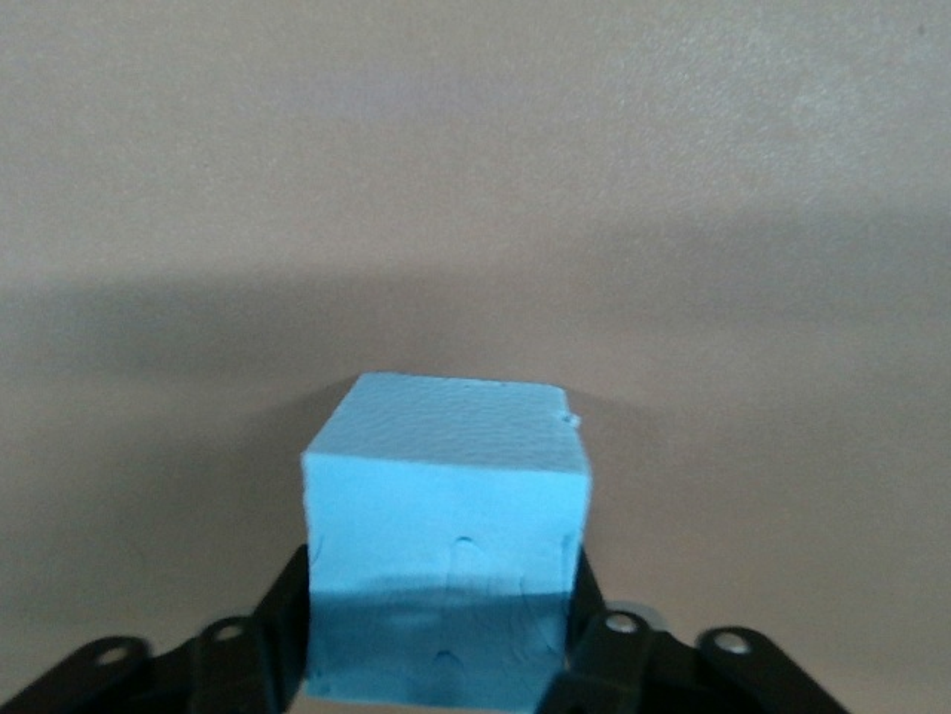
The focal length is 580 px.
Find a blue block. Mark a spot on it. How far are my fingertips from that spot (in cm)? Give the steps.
Where the fingertips would meet: pixel (441, 568), depth ≈ 16.4 cm
Blue block: pixel (448, 487), depth ≈ 11.7 cm
Ahead = object depth − fingertip depth = 11.7 − 16.4 = -4.7 cm
Right of the fingertips ≈ 0.4 cm
Down from the fingertips ≈ -3.4 cm
Distance = √(ahead² + right² + down²) = √((-4.7)² + 0.4² + (-3.4)²) = 5.8 cm
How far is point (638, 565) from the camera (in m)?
0.182
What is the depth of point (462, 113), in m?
0.149
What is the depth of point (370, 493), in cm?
11.8
